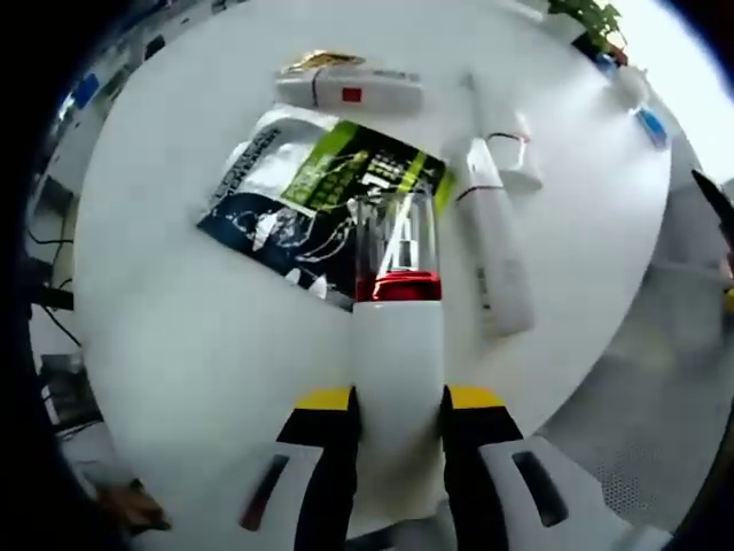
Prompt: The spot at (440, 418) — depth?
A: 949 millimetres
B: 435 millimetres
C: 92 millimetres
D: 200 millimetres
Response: C: 92 millimetres

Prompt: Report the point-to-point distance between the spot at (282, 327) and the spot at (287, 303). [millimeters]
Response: 14 millimetres

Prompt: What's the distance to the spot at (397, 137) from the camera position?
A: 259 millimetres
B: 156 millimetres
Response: B: 156 millimetres

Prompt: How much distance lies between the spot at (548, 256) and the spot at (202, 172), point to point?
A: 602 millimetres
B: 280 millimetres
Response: B: 280 millimetres

